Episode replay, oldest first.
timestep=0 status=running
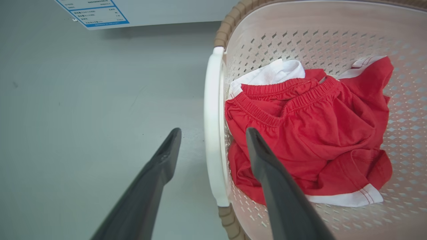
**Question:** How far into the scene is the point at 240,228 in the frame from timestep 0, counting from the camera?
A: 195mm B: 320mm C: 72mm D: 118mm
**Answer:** D

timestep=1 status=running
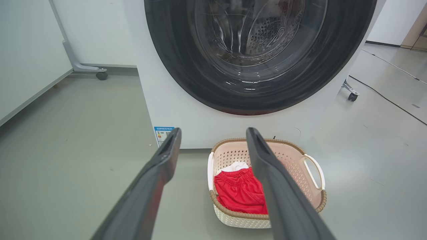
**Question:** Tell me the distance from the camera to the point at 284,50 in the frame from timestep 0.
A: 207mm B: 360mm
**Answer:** A

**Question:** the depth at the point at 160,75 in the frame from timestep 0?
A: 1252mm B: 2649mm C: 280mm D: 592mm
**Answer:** C

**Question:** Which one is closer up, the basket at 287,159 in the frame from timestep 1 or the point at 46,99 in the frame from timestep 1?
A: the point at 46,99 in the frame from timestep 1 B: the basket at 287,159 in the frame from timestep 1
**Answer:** B

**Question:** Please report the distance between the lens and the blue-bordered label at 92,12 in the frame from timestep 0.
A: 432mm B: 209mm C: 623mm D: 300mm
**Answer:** B

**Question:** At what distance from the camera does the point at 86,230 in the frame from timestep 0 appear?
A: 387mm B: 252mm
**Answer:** B

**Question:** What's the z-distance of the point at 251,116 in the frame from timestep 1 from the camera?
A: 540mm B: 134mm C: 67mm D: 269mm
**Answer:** A

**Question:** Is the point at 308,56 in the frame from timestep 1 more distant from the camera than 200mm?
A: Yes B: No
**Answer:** A

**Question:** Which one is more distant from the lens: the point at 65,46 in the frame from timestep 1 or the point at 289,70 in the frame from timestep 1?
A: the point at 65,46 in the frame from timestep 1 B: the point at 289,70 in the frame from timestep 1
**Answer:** A

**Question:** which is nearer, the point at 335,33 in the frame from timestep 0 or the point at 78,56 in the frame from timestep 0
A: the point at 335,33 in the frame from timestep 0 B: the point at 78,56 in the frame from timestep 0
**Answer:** A

